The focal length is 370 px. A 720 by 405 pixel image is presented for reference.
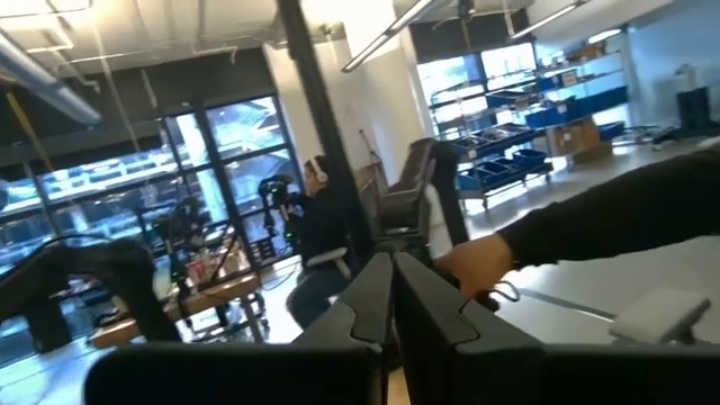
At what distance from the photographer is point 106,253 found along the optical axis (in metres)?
0.52

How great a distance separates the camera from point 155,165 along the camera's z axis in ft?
13.87

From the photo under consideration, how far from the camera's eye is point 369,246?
72.9 centimetres

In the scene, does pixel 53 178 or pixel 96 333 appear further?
pixel 53 178

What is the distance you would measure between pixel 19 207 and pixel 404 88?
4.47 m

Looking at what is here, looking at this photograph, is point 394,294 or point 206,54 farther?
point 206,54

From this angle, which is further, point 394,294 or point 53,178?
point 53,178

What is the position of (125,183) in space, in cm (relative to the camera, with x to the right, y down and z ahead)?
(-270.7, -25.2, 413.1)

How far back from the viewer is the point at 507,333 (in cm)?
6.1

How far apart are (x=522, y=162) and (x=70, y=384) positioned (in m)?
5.46

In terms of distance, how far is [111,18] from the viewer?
3404 millimetres

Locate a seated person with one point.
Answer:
(321, 226)

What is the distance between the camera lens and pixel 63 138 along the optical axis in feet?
13.02

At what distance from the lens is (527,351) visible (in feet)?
0.13

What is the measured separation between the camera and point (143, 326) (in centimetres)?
56.2

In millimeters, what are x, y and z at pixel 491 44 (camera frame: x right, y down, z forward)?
(1825, -2292, 5143)

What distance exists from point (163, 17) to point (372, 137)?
260.8cm

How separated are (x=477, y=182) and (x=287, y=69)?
9.329 ft
